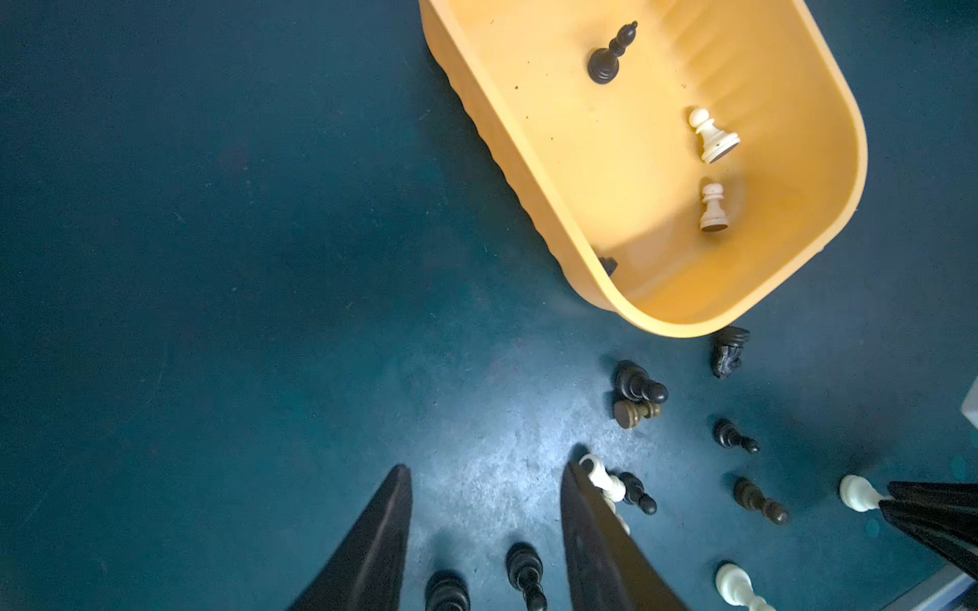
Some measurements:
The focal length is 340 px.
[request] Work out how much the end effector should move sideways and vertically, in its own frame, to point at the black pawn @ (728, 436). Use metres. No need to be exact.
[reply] You'd move 0.16 metres to the right and 0.08 metres down.
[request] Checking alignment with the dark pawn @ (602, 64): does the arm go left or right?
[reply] Easy: right.
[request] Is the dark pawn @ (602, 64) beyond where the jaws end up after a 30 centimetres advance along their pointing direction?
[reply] No
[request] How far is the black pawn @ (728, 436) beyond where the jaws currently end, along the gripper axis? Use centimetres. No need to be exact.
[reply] Roughly 10 centimetres ahead of the tips.
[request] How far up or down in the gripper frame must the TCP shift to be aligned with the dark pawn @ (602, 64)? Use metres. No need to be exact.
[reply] The gripper's vertical error to the dark pawn @ (602, 64), expressed in its own frame, is 0.11 metres up.
